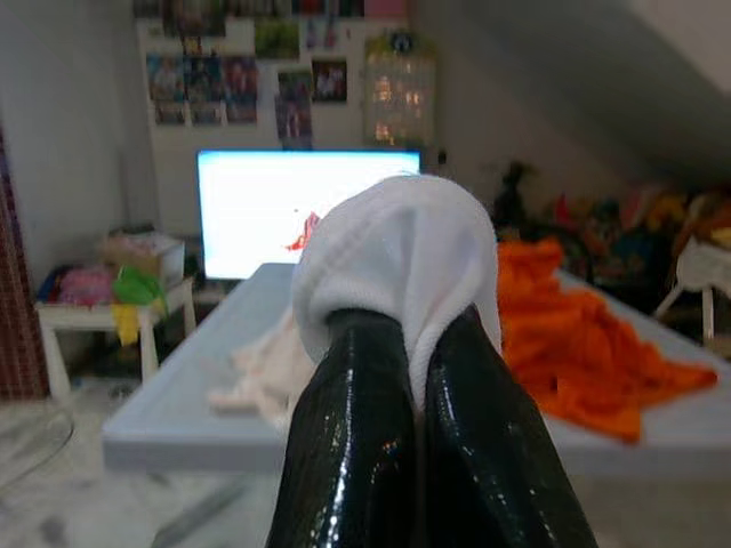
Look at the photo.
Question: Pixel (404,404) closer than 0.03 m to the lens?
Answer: No.

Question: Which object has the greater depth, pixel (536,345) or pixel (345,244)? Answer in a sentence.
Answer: Pixel (536,345) lies farther out.

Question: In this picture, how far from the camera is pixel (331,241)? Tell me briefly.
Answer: Close to 0.090 m.

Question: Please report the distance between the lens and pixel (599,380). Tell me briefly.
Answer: Estimated at 0.544 m.

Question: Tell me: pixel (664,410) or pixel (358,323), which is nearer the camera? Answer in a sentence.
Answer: Pixel (358,323) is closer to the camera.

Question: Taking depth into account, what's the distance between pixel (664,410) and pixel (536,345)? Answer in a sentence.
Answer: I'd say 0.156 m.

